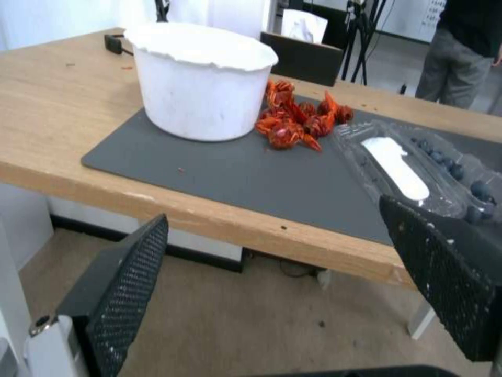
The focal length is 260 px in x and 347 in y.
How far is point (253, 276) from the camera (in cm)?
123.3
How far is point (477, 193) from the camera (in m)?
0.36
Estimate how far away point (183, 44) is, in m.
0.47
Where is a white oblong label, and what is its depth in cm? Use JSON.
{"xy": [395, 167], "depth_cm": 34.9}
